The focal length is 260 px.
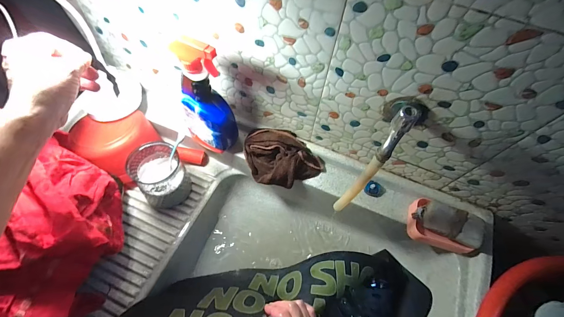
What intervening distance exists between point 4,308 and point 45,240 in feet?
0.34

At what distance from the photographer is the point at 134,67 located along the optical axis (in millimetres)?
655

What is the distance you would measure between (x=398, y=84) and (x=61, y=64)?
449mm

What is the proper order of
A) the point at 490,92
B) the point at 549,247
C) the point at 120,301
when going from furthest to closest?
the point at 549,247, the point at 120,301, the point at 490,92

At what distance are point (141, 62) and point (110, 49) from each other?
0.268ft

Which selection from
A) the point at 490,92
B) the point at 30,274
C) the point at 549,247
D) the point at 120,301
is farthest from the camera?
the point at 549,247

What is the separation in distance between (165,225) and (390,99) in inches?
20.66

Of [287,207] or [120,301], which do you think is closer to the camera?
[120,301]

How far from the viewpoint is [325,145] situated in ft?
1.94

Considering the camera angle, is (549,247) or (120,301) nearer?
(120,301)

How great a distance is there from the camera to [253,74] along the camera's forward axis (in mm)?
496

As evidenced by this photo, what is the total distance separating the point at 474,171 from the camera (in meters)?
0.47

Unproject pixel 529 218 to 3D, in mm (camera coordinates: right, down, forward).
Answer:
(485, 117, 508)

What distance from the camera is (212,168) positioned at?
67.0cm

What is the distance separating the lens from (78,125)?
1.925 feet

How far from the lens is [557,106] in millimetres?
320

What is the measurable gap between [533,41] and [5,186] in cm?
55.8

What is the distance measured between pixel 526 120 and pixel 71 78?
0.58 metres

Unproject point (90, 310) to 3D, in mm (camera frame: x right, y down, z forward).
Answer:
(-355, 282, 481)

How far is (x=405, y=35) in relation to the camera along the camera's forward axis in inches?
12.62

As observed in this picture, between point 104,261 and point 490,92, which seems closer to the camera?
point 490,92

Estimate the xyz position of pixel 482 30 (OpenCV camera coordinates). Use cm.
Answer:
(22.0, -14.0, 28.4)

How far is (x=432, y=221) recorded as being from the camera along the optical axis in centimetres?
52.1
